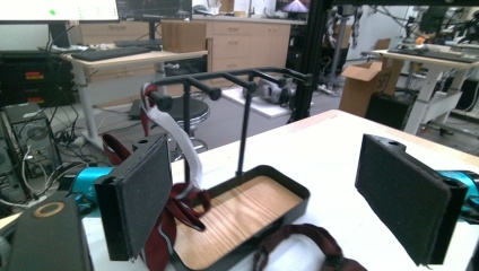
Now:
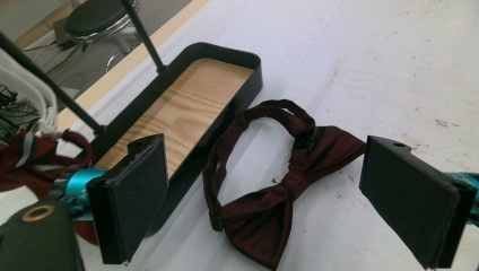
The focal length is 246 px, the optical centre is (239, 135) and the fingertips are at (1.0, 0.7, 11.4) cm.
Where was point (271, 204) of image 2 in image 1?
out of view
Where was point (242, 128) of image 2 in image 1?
[285, 236]
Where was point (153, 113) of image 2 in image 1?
[222, 200]
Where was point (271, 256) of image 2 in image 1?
out of view
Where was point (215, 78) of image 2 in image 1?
[272, 193]
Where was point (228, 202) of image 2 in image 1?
out of view
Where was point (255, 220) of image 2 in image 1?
out of view
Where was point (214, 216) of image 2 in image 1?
out of view
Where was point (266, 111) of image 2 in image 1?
[306, 230]
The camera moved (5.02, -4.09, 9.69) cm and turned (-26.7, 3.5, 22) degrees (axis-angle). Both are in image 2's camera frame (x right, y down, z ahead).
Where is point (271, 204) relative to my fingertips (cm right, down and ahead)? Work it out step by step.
In image 1: out of view, so can't triangulate
Depth ≈ 16.8 cm
Right of the camera = (x − centre x) × depth / focal length = (271 − 239) × 16.8 / 246 = 2.2 cm
Down from the camera = (y − centre y) × depth / focal length = (204 − 135) × 16.8 / 246 = 4.7 cm
Offset = (right, down, depth) − fingertips = (2.2, 4.7, 16.8) − (1.0, 0.7, 11.4) = (1.2, 4.0, 5.4) cm
Is that point where the fingertips would close? no
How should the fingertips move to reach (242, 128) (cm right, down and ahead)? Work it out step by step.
In image 1: (285, 236)
Lens distortion: small
Corrected for the turn = (285, 236) rotated by (26.7, -3.5, -22) degrees = (278, 99)
Disparity in x = 278 − 242 = 36 px
Pixels from centre = 278 − 239 = 39 px
Depth = (focal length × move right − pixels from centre × move ahead) / disparity = (246 × 5.02 − 39 × 9.69) / 36 = (1234.92 − 377.91) / 36 = 857.01 / 36 = 23.8 cm
Right of the camera = (x − centre x) × depth / focal length = (242 − 239) × 23.8 / 246 = 0.3 cm
Down from the camera = (y − centre y) × depth / focal length = (128 − 135) × 23.8 / 246 = -0.7 cm
Offset = (right, down, depth) − fingertips = (0.3, -0.7, 23.8) − (1.0, 0.7, 11.4) = (-0.7, -1.4, 12.4) cm
Is that point where the fingertips would close? no
